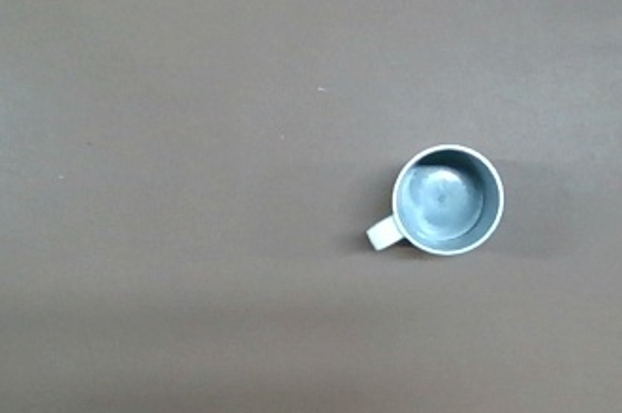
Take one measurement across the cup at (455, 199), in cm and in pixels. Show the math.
True size: about 8.7 cm
Opposite edges: (394, 196), (502, 203)
Size in the image = sqrt((502 - 394)^2 + (203 - 196)^2) = 108 px
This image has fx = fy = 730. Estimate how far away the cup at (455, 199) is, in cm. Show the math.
Distance from the camera = focal length * true size / size in the image = 730 * 8.7 / 108 = 58.8 cm
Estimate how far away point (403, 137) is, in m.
0.624
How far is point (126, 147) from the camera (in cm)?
62.7
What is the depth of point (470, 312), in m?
0.640
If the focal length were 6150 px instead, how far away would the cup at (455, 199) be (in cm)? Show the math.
Distance from the camera = focal length * true size / size in the image = 6150 * 8.7 / 108 = 495.4 cm
